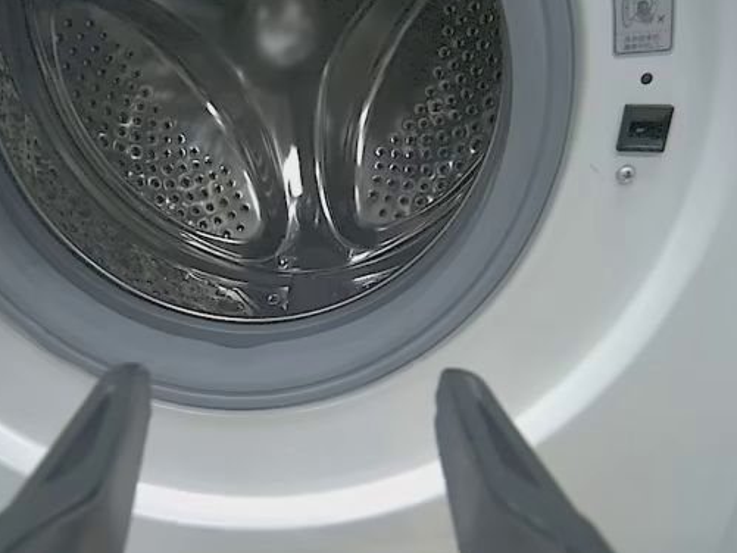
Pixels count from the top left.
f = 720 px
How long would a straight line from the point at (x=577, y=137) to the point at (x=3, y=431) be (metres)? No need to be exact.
Measured in 3D, the distance from the point at (x=577, y=137) to the point at (x=3, y=431) is 0.38 meters.

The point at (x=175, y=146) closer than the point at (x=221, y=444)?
no

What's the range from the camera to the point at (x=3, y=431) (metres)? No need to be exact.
In camera coordinates, the point at (x=3, y=431) has a depth of 0.44 meters.

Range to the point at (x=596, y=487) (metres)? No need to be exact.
Measured from the camera, the point at (x=596, y=487) is 0.43 meters away.

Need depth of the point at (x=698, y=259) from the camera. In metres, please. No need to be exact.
The range from the camera to the point at (x=698, y=259) is 0.36 meters.

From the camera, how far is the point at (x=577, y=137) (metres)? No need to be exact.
From the lens, the point at (x=577, y=137) is about 0.36 meters away.

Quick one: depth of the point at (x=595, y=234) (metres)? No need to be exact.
Along the camera's viewing axis, the point at (x=595, y=234) is 0.38 meters out.

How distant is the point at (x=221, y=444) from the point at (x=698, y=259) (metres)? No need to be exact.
Straight-line distance, the point at (x=698, y=259) to the point at (x=221, y=444): 0.29 meters.

